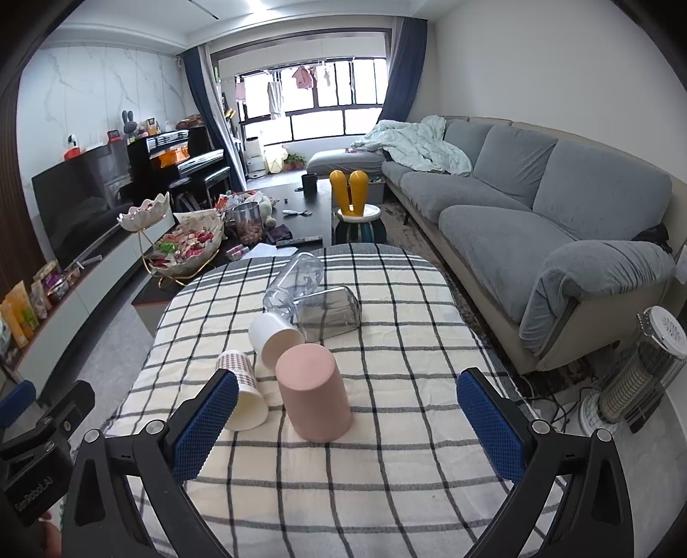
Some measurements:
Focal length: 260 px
Operator: I'm trying to tell which is farther from the camera, the pink cup located at 314,393 or the checked cloth located at 386,450.
Robot: the checked cloth
Operator: Distance of point 208,219 from the lens? Round it.
Robot: around 82 cm
Operator: Point 438,356 or point 527,466, farther from camera?
Robot: point 438,356
Operator: How far is point 270,154 to the pink cup located at 314,393? Round it.
Robot: around 477 cm
Operator: So how far away from us is point 439,286 in this picture? Round it.
Robot: around 49 cm
Operator: Between the checked cloth located at 386,450 and point 171,170, how far is it? Round it.
Robot: around 254 cm
